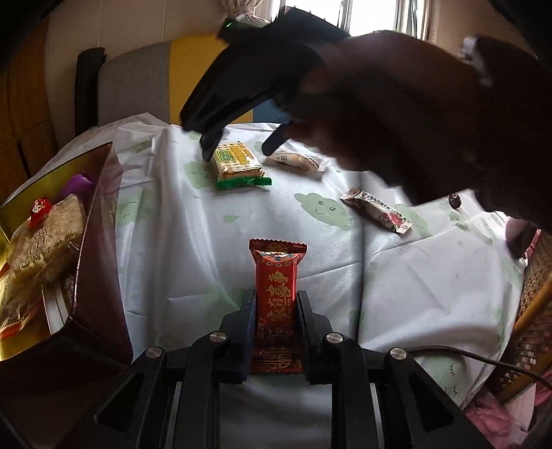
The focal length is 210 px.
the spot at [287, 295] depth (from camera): 11.2 centimeters
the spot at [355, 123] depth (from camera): 9.8 centimeters
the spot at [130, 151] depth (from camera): 28.7 centimeters
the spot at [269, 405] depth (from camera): 8.2 centimeters
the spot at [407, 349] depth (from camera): 10.8 centimeters
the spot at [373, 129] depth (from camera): 9.3 centimeters
